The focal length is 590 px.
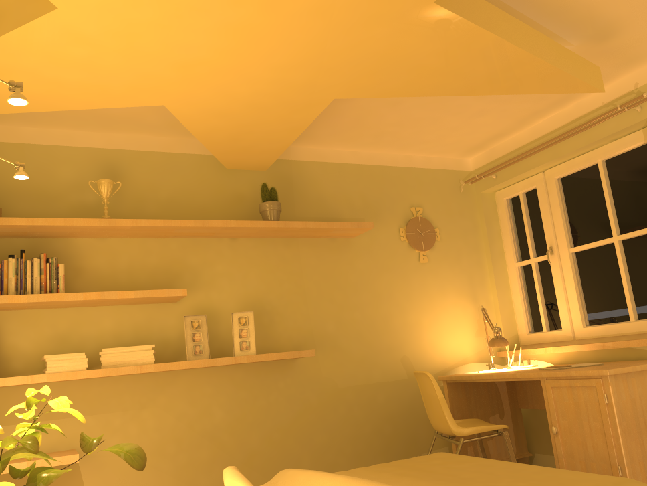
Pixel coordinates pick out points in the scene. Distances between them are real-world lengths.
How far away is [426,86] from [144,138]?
184cm

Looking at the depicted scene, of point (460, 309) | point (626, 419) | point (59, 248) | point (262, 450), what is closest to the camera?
point (626, 419)

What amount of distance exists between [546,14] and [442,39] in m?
0.71

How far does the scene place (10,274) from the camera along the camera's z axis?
301 centimetres

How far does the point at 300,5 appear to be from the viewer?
2130 millimetres

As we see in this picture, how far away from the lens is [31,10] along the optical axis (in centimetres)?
206

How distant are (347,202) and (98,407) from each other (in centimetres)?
211

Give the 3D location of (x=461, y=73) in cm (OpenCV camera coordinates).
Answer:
(65, -80, 280)

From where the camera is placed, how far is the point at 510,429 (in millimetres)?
4251

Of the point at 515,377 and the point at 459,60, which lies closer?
the point at 459,60

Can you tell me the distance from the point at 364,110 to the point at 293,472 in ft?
7.26

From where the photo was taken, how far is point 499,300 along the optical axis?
182 inches

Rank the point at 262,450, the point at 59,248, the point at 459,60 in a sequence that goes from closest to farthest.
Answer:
1. the point at 459,60
2. the point at 59,248
3. the point at 262,450

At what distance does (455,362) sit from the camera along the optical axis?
14.4ft

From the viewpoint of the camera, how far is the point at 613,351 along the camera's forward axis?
3.71 m

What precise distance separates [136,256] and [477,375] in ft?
7.38

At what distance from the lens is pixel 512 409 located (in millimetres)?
4300

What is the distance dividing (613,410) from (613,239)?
4.36ft

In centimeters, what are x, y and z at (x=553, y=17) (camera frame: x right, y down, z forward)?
(111, -109, 286)

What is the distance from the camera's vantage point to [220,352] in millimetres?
3637

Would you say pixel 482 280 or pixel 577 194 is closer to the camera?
pixel 577 194

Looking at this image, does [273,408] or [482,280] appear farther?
[482,280]

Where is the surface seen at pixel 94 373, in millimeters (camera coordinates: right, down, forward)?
(-1172, 666, 3027)
